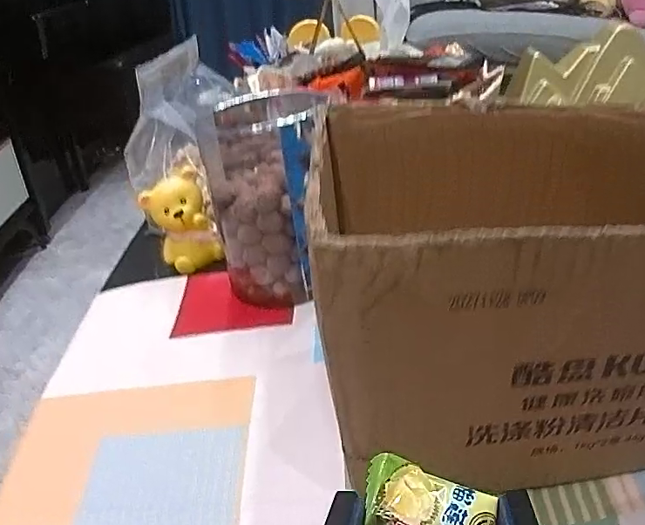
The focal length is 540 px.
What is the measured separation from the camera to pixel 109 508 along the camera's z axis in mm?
264

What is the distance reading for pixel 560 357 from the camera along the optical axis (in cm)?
18.6

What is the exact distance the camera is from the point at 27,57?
4.505 feet

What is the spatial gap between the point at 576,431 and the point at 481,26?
183.8 cm

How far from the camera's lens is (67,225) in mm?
1756

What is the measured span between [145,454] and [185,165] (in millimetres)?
274

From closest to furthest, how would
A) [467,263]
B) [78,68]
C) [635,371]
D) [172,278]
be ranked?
[467,263] < [635,371] < [172,278] < [78,68]

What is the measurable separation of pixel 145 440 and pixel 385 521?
24.2 centimetres

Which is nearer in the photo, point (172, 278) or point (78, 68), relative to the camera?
point (172, 278)

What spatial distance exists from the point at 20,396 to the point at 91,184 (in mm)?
1279

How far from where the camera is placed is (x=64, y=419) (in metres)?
0.333

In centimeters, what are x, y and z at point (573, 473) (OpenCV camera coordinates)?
(12.2, 10.2, 22.7)

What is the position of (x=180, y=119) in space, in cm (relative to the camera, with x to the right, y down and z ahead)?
(-14.3, -14.5, 51.1)

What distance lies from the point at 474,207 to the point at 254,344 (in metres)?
0.173

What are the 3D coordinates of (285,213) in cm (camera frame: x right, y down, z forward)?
(-2.5, -3.4, 36.3)

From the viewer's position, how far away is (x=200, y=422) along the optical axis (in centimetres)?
31.1

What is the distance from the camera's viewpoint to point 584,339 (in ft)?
0.592

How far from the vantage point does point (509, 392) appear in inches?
7.68

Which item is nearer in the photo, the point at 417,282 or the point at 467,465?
the point at 417,282

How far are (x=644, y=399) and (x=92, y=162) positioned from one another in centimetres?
235.6

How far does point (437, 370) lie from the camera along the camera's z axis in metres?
0.189

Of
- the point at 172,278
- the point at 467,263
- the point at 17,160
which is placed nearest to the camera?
the point at 467,263

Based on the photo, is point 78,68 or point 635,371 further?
point 78,68
